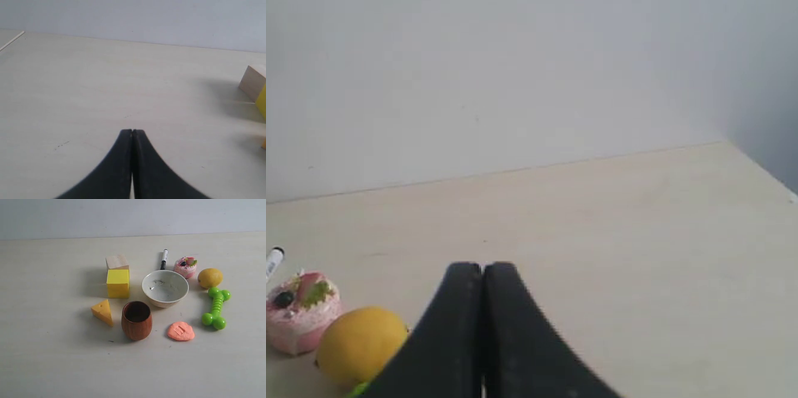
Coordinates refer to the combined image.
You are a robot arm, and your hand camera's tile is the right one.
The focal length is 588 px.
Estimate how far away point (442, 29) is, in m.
0.655
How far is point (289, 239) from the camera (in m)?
0.658
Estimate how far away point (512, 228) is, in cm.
64.4
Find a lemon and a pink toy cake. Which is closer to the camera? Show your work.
Lemon: at (362, 345), depth ≈ 43.7 cm
Pink toy cake: at (301, 312), depth ≈ 49.0 cm
Depths: 43.7 < 49.0
Closer: lemon
